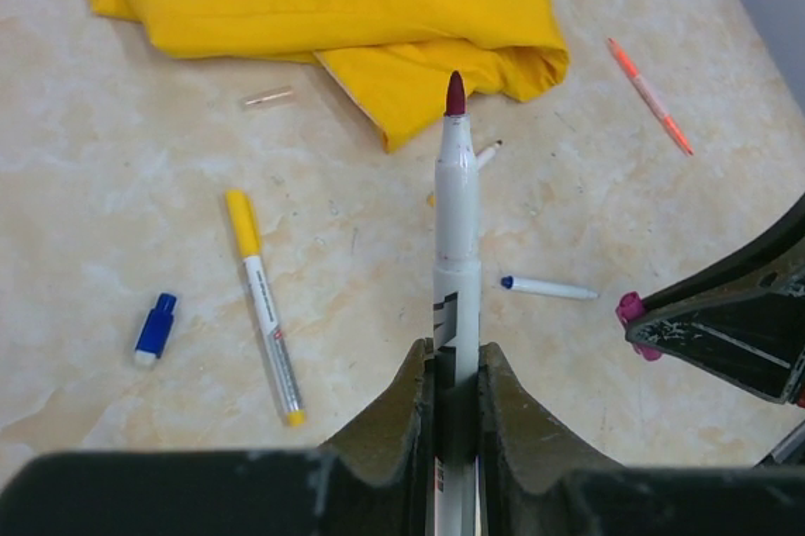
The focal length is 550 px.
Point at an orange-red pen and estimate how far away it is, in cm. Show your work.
Location: (639, 82)
Opposite edges: (608, 38), (691, 154)
Size in pixels = sqrt((691 - 608)**2 + (154 - 38)**2) = 143 px
Actual size ~ 13.7 cm
Distance = focal length * actual size / size in pixels = 550 * 13.7 / 143 = 52.7 cm
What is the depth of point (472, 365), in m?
0.117
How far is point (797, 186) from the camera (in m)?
0.604
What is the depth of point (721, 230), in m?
0.523
